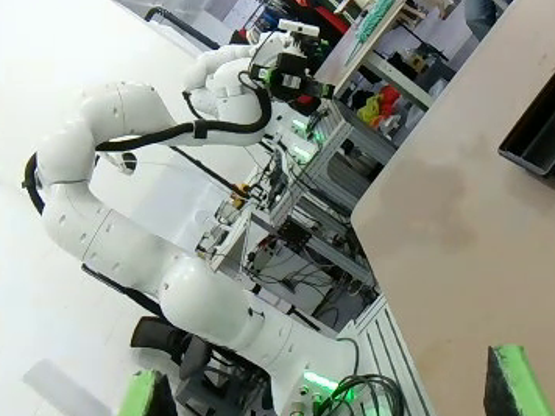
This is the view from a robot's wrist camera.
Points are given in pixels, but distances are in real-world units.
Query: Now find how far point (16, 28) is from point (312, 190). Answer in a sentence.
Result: The direct distance between point (312, 190) and point (16, 28) works out to 286 cm.
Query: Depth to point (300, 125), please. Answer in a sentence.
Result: The z-distance from the camera to point (300, 125) is 323 cm.
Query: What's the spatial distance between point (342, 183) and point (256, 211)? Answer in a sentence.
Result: distance from point (342, 183) to point (256, 211) is roughly 47 cm
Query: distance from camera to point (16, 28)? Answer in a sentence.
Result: Point (16, 28) lies at roughly 396 cm from the camera.
